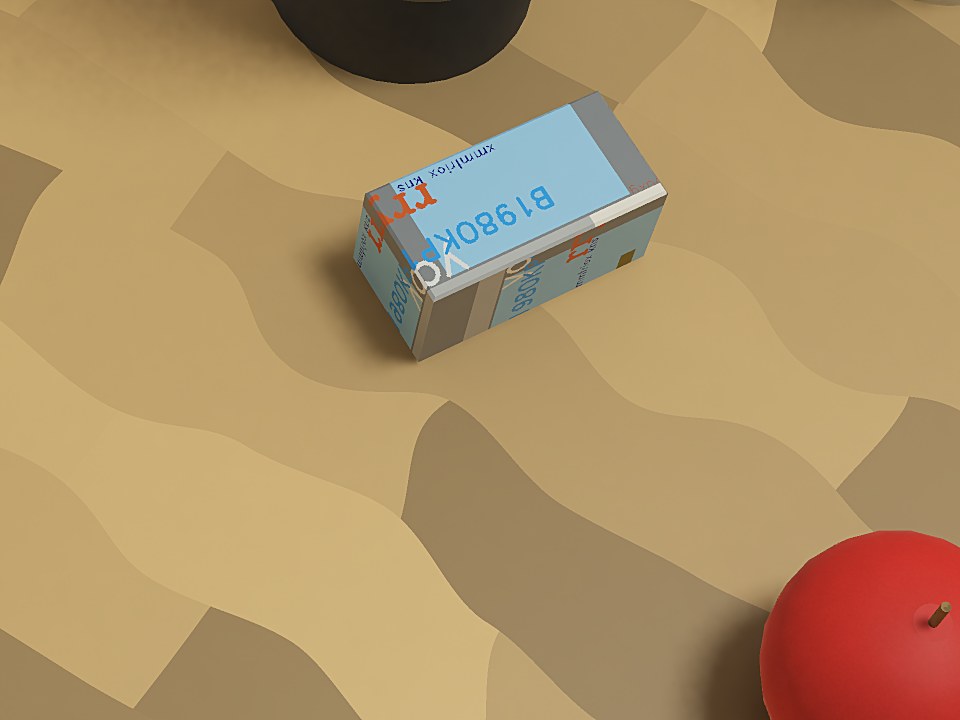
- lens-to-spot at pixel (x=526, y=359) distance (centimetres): 68.2
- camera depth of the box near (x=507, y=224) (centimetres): 65.9
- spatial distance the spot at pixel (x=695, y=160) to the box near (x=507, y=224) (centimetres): 8.1
